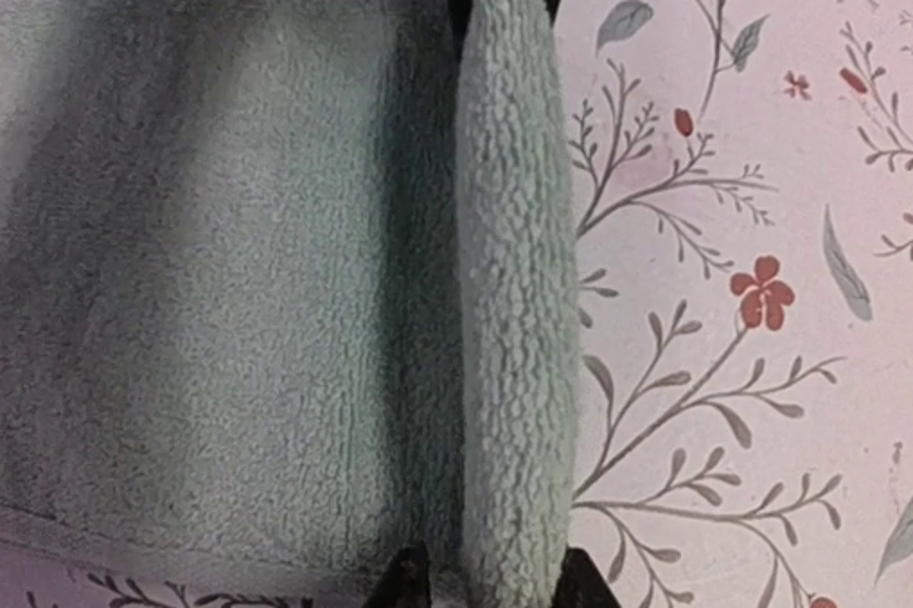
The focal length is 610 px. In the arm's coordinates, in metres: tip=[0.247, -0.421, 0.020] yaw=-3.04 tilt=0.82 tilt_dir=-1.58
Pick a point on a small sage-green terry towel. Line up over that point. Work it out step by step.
Small sage-green terry towel: pixel (191, 254)
Where the gripper would land: (492, 573)
Gap right in the image ≈ -0.060 m
Gap up in the image ≈ 0.058 m
Image right, in the arm's axes = (cos(yaw), sin(yaw)) = (cos(-3.04), sin(-3.04)) = (-0.995, -0.101)
Image up, in the arm's axes = (-sin(yaw), cos(yaw)) = (0.101, -0.995)
Move = gap right × image right + gap up × image up = -0.060 × (-0.995, -0.101) + 0.058 × (0.101, -0.995) = (0.066, -0.052) m
Target = tip + move = (0.247, -0.421) + (0.066, -0.052) = (0.313, -0.473) m
Length of the move = √(0.066² + (-0.052)²) = 0.084 m
Lined up before moving (within 0.02 m)? 0.084 ≥ 0.02, so no
